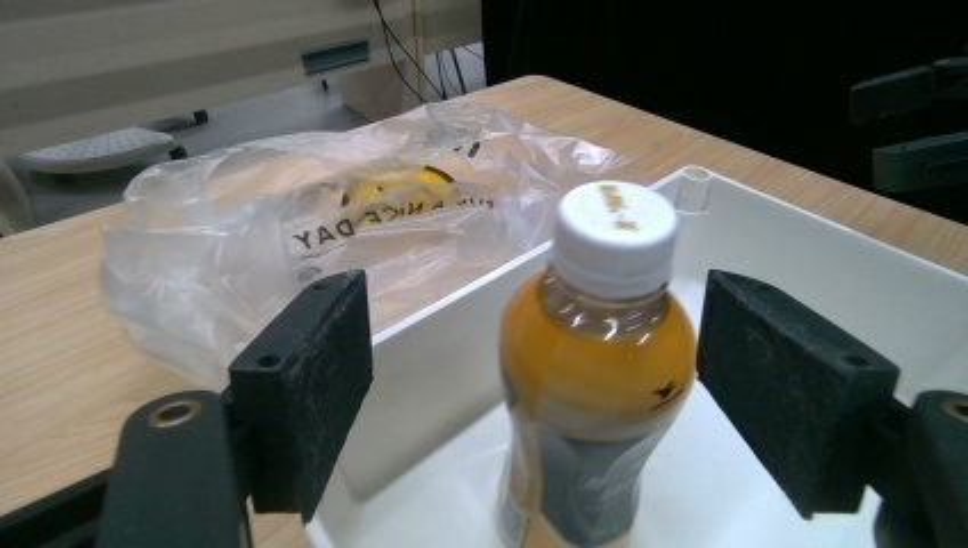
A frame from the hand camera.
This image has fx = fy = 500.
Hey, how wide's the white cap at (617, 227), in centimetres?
2.7 cm

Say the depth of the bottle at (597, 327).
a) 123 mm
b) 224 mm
a

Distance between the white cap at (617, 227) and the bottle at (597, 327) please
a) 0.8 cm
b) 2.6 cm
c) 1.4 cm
b

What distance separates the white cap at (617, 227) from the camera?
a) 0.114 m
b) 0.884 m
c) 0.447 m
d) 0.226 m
a

